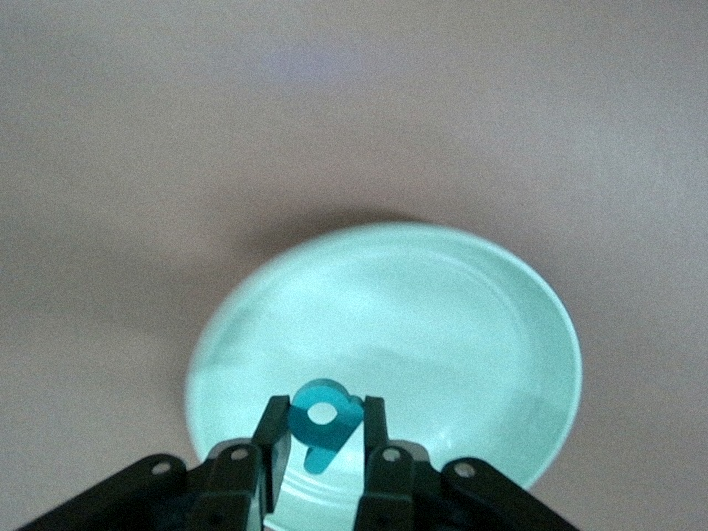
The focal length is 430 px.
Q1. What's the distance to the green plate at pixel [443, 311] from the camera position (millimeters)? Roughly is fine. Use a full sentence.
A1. In camera coordinates, the green plate at pixel [443, 311] has a depth of 222 mm.

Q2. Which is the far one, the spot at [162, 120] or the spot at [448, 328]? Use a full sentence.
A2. Of the two, the spot at [162, 120] and the spot at [448, 328], the farther is the spot at [448, 328].

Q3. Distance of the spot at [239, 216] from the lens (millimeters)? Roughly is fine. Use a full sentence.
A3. By my estimate, the spot at [239, 216] is 201 mm from the camera.

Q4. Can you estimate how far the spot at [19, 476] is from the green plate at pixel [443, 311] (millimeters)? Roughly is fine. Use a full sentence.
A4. The distance from the green plate at pixel [443, 311] to the spot at [19, 476] is 259 mm.

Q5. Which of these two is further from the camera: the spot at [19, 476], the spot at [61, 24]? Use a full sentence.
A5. Of the spot at [19, 476] and the spot at [61, 24], the one farther from the camera is the spot at [19, 476].

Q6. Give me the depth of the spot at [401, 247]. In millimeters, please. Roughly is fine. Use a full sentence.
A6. Relative to the camera, the spot at [401, 247] sits at a depth of 200 mm.

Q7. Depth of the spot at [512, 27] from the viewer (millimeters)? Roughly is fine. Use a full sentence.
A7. From the viewpoint of this photo, the spot at [512, 27] is 182 mm away.

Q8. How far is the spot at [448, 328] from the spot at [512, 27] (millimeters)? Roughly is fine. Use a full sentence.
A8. The real-world distance between the spot at [448, 328] and the spot at [512, 27] is approximately 143 mm.

